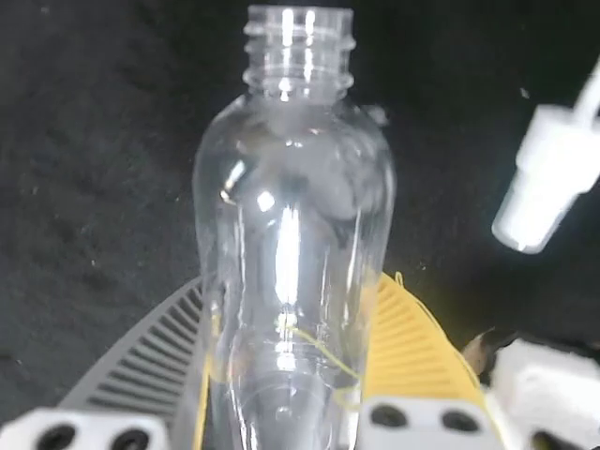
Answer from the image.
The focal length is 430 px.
distance from camera to point (543, 75) ... 0.134 meters
point (523, 377) distance from point (543, 75) ... 0.118 meters
estimated depth of point (400, 204) ... 0.152 meters
point (577, 292) depth from viewpoint ... 0.177 meters
point (172, 91) depth ... 0.129 meters
distance camera to point (523, 377) ... 0.174 meters
